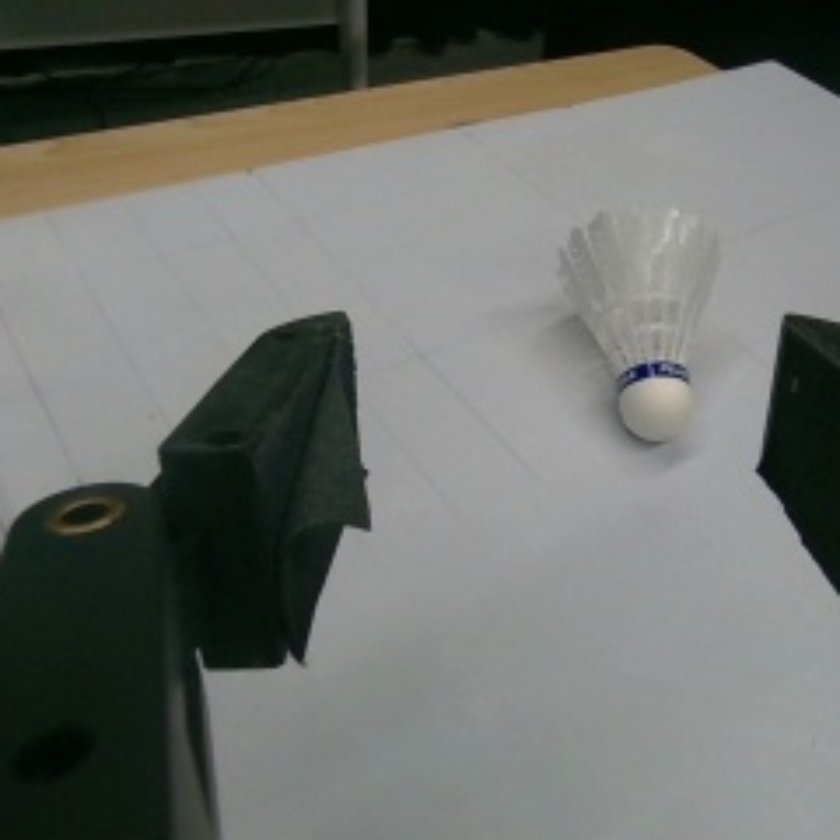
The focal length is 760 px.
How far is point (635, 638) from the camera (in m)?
0.216
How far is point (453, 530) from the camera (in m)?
0.233
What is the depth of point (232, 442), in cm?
7.8
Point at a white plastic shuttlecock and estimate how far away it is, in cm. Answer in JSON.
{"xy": [642, 260], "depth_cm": 27.0}
